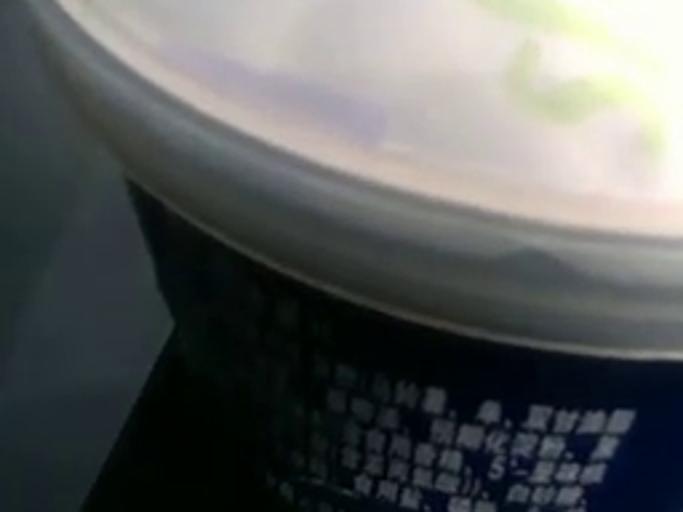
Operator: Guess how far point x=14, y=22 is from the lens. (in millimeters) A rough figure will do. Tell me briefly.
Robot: The z-distance from the camera to point x=14, y=22 is 360 mm.
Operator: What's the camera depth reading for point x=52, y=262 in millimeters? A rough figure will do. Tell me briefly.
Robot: The distance between the lens and point x=52, y=262 is 282 mm.
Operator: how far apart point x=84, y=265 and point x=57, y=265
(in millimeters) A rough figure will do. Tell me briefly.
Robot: The actual distance between point x=84, y=265 and point x=57, y=265 is close to 8 mm.
